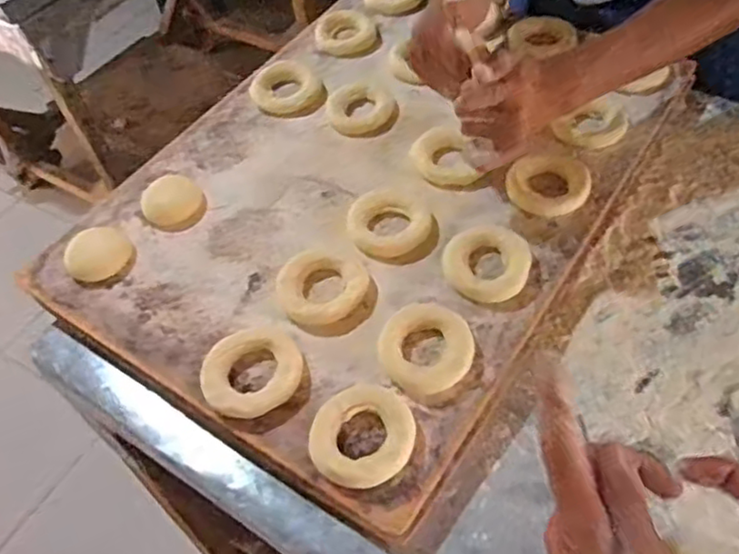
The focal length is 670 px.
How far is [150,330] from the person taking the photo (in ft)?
1.900

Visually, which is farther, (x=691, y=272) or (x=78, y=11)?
(x=78, y=11)

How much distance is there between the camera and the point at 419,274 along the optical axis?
1.916ft

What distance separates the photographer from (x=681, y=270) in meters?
0.598

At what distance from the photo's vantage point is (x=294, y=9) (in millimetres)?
2113

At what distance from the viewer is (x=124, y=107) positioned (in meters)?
2.250

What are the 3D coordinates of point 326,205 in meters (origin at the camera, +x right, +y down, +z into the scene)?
(-0.041, -0.068, 0.638)

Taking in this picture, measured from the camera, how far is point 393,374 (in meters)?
0.523

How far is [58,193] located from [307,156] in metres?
1.557

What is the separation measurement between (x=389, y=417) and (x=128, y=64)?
2.140m

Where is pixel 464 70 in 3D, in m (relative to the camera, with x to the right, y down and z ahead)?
(0.080, -0.175, 0.559)

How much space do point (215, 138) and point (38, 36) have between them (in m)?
0.895

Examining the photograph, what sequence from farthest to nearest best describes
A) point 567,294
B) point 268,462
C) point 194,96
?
point 194,96, point 567,294, point 268,462

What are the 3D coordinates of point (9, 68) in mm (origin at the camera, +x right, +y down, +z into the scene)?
(-989, -574, 1856)

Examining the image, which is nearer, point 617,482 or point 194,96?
point 617,482

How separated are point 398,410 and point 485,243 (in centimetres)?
17.5

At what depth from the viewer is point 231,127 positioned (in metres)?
0.719

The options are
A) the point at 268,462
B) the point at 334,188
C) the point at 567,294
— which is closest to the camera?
the point at 268,462

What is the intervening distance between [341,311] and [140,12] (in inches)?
86.59

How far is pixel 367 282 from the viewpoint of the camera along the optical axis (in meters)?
0.580

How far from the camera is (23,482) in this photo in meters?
1.610

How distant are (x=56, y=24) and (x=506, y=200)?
1186 millimetres

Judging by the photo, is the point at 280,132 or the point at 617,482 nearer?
the point at 617,482
